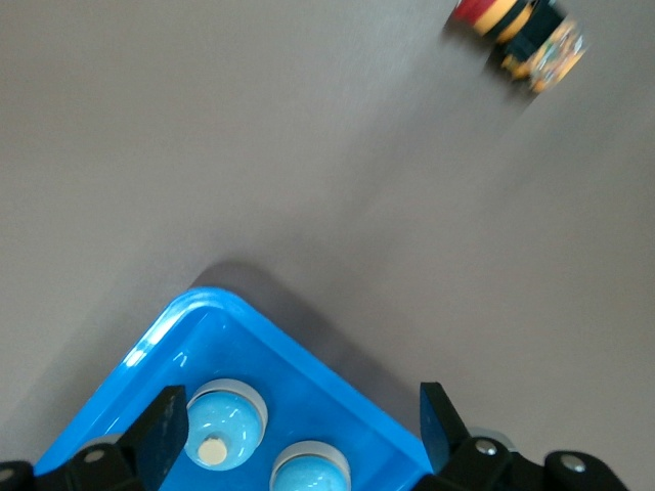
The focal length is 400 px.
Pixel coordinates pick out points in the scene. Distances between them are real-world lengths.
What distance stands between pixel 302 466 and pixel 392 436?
0.074 m

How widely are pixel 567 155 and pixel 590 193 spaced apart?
1.29 inches

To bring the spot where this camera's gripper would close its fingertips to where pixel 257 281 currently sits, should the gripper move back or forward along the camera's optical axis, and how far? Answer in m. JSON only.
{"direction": "forward", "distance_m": 0.131}

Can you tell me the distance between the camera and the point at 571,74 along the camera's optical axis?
0.265 metres

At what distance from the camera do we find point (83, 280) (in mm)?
294

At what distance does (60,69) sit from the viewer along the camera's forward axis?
264 millimetres

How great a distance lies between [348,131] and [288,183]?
55 millimetres

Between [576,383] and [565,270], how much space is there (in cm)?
9.5

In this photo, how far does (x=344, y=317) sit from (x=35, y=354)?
24.3cm

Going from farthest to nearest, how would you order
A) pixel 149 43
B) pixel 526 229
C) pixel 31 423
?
pixel 31 423, pixel 526 229, pixel 149 43

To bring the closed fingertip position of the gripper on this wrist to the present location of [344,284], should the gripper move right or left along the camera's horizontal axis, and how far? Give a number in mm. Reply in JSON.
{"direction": "right", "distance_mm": 22}

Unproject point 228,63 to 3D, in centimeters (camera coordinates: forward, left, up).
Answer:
(26.4, 6.8, 12.3)

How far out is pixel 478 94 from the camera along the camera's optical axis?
267 millimetres

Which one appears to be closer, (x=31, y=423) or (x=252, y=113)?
(x=252, y=113)

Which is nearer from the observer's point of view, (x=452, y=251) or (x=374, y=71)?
(x=374, y=71)

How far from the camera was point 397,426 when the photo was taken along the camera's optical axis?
0.284m

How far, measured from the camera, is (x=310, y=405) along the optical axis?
314 mm

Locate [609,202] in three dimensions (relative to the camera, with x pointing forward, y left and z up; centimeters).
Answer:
(28.3, -20.2, 3.3)

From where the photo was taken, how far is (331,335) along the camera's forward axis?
0.997ft

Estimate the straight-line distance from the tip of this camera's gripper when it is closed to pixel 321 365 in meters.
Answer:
0.113

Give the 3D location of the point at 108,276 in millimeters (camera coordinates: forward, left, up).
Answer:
(294, 165, -22)

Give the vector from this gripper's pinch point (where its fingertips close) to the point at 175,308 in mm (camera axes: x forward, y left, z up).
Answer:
(98, 91, 19)

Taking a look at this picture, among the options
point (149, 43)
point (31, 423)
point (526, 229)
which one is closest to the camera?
point (149, 43)

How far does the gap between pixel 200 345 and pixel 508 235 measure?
0.801 ft

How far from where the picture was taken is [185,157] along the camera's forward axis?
0.906 feet

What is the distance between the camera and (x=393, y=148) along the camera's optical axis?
0.903 feet
